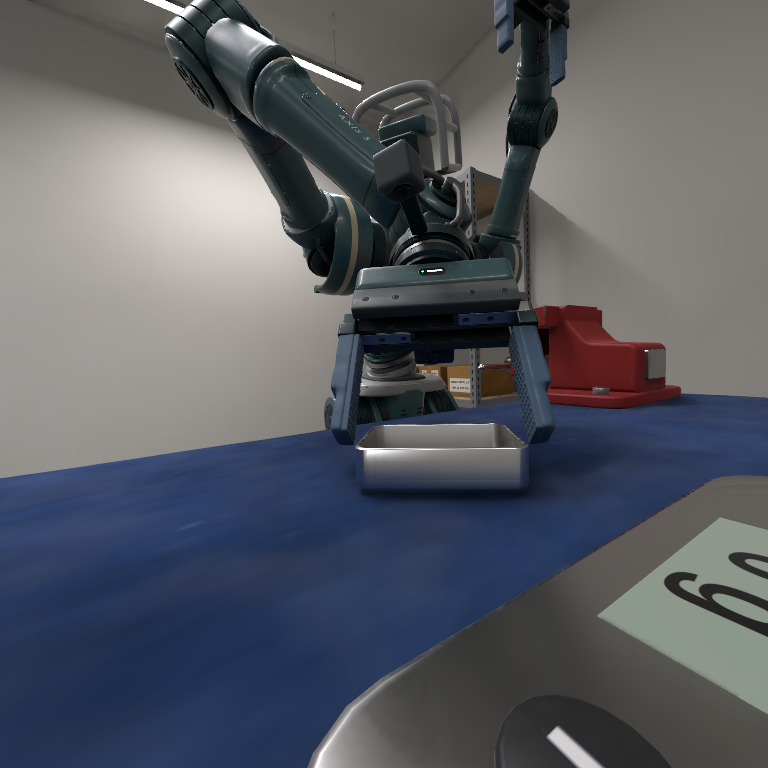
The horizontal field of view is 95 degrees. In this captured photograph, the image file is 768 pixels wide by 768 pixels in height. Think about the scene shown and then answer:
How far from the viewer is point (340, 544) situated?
11.9cm

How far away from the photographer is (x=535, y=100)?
27.08 inches

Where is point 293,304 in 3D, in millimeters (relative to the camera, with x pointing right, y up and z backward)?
(-665, 584, -2545)

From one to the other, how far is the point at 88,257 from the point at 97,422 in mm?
926

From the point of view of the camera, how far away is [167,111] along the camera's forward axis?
6.894 feet

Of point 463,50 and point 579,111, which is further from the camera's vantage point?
point 463,50

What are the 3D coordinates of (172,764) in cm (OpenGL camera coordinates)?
(-3.3, -6.0, -5.5)

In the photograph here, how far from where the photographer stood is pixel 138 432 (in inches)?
81.81

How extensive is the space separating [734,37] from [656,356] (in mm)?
1689

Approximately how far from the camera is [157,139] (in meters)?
2.08

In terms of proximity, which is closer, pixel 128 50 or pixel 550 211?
pixel 550 211

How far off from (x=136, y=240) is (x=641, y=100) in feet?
8.61

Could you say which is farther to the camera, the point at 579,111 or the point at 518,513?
the point at 579,111

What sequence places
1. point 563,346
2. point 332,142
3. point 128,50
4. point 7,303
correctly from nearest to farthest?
point 332,142, point 563,346, point 7,303, point 128,50

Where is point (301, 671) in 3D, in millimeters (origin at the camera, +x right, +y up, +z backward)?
(-17, -58, -69)

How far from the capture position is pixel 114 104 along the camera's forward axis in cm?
196.8

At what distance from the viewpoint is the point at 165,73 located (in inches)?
82.27

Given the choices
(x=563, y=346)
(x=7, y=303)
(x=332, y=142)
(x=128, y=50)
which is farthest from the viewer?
(x=128, y=50)

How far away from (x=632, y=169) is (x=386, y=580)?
6.591 feet

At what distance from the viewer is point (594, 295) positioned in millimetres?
1658

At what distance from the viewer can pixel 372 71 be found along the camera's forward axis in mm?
2296

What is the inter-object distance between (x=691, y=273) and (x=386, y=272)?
5.445 feet

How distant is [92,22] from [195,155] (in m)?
0.73
